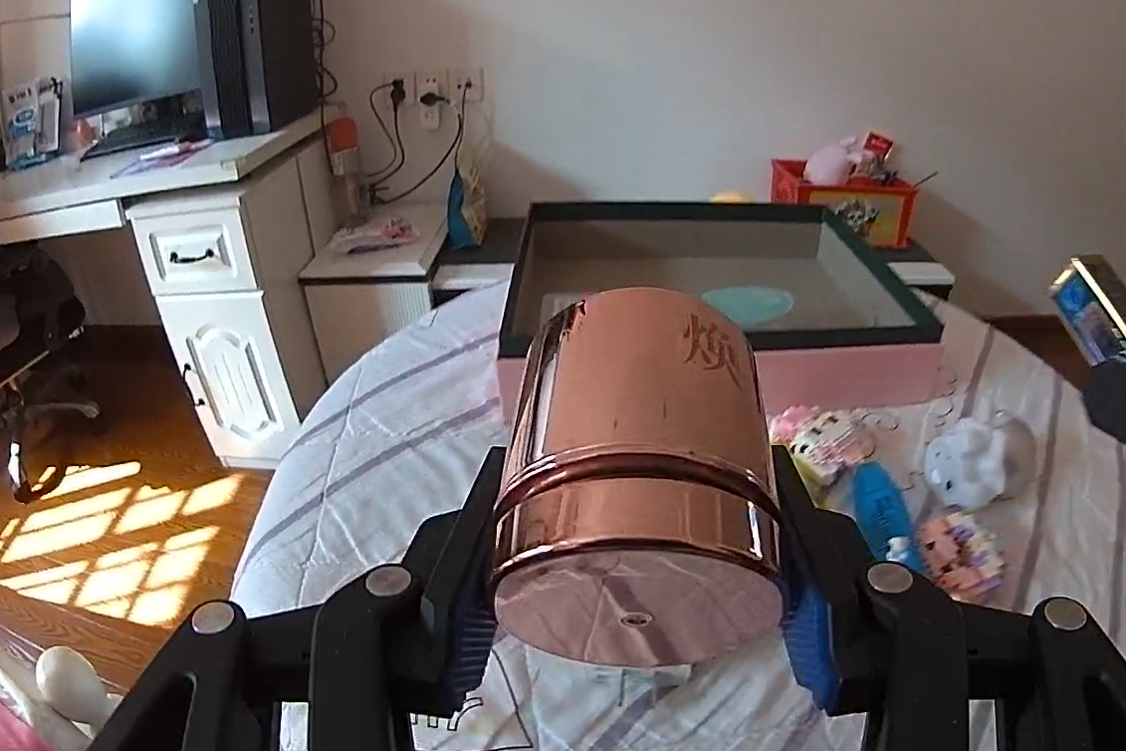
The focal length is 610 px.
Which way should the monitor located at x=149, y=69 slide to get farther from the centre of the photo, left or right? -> left
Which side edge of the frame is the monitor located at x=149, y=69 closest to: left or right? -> left
